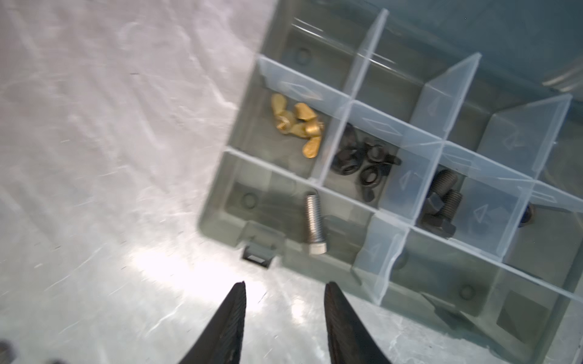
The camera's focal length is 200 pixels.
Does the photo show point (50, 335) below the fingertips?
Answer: Yes.
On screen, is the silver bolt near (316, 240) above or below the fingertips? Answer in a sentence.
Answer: The silver bolt near (316, 240) appears above the fingertips in the image.
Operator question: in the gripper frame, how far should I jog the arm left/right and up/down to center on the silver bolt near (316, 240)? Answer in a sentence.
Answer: Go 3.1 centimeters to the right and 4.5 centimeters down.
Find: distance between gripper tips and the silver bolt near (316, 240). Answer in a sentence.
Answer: That's about 9.7 centimeters.
